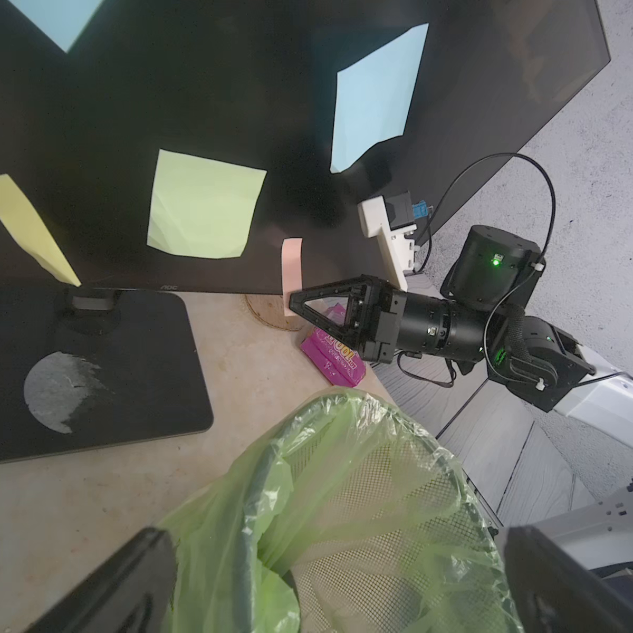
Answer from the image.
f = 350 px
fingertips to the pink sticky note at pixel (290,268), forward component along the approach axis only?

28.6 centimeters

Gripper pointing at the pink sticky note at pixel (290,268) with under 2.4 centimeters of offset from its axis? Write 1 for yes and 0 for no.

0

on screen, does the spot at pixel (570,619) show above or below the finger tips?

below

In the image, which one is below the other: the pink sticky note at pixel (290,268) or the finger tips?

the finger tips

